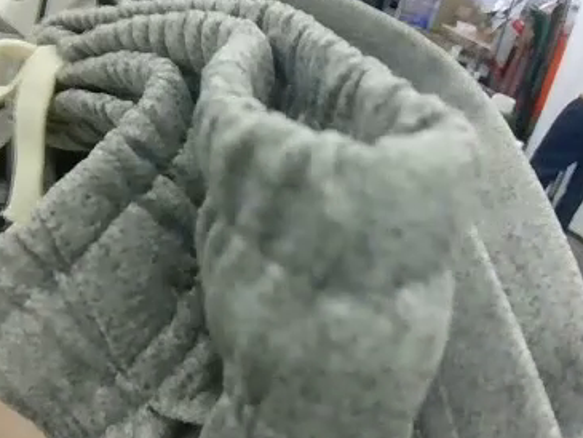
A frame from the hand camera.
Give me the direct distance from the surface at (x=526, y=63) to the surface at (x=548, y=2).
[A] 0.58 m
[B] 1.13 m
Answer:
[A] 0.58 m
Of the surface at (x=526, y=39) and the surface at (x=555, y=96), which has the smaller depth?
[A] the surface at (x=555, y=96)
[B] the surface at (x=526, y=39)
Answer:
[A] the surface at (x=555, y=96)
Report the depth value at the surface at (x=526, y=63).
[A] 2.08 m
[B] 4.32 m
Answer:
[B] 4.32 m
What's the distance between the surface at (x=555, y=96) and the surface at (x=529, y=107)?
[A] 0.50 m
[B] 0.90 m
Answer:
[A] 0.50 m
Depth estimate for the surface at (x=529, y=107), please.
[A] 4.21 m
[B] 6.56 m
Answer:
[A] 4.21 m
Is the surface at (x=408, y=0) or the surface at (x=548, y=2) the nearer one?
[A] the surface at (x=408, y=0)
[B] the surface at (x=548, y=2)
Answer:
[B] the surface at (x=548, y=2)
If you measured straight from the surface at (x=408, y=0) to the surface at (x=526, y=39) with a ruler, what would you get?
[A] 1.21 m
[B] 1.85 m
Answer:
[A] 1.21 m
